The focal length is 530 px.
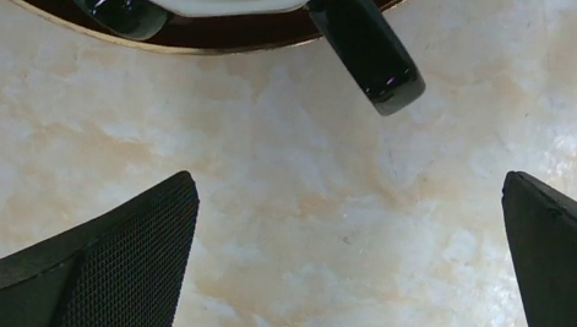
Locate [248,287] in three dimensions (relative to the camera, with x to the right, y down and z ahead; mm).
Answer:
(-18, 59, 263)

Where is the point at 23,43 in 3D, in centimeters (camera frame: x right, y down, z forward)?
(-11.7, -5.4, 24.6)

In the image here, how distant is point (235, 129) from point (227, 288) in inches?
3.06

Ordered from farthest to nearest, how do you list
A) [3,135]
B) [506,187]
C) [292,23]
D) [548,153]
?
[3,135]
[548,153]
[292,23]
[506,187]

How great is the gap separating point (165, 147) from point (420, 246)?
0.417ft

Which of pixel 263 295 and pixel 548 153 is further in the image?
pixel 263 295

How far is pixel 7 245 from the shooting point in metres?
0.27

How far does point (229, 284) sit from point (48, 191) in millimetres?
95

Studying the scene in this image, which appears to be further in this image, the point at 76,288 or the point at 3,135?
the point at 3,135

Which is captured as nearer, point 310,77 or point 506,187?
point 506,187

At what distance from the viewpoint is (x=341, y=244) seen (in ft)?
0.83

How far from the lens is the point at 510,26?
22.0cm

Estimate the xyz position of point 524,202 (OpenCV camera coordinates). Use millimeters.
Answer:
(58, 10, 126)

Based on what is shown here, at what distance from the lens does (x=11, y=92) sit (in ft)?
0.83

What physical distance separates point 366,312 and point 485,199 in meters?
0.08

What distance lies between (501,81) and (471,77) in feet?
0.05

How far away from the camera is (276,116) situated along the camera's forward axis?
24.1cm

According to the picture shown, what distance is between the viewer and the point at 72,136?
0.25 m

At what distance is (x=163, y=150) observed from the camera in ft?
0.82

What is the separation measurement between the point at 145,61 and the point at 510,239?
17.4cm

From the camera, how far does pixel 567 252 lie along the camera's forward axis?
102 mm

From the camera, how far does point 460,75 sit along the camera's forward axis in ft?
0.75

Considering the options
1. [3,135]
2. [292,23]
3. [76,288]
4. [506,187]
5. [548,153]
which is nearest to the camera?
[76,288]
